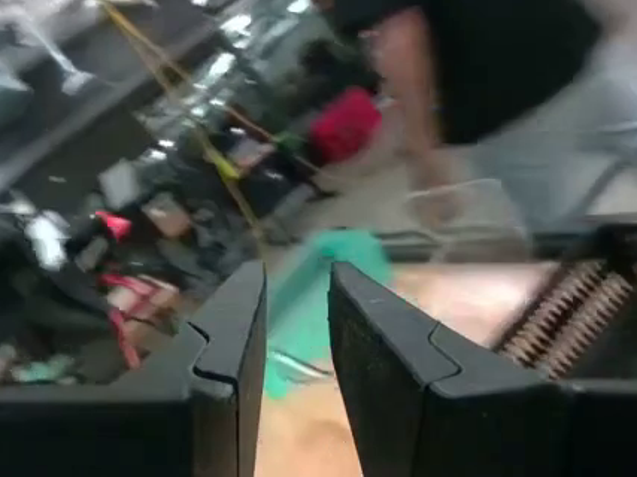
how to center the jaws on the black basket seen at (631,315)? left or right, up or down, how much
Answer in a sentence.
Move 9.8 inches to the right and 5.2 inches down to align with the black basket seen at (631,315).
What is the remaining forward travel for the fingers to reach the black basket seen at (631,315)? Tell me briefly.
Approx. 7.5 inches.
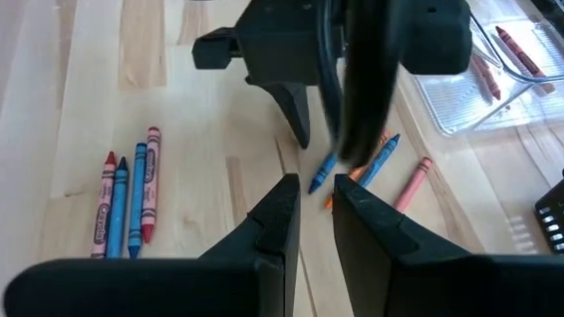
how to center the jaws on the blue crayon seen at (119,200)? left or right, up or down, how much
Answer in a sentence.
Move 5.4 inches to the left and 2.8 inches down to align with the blue crayon seen at (119,200).
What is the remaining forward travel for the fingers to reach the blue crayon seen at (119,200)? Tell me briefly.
Approx. 4.3 inches.
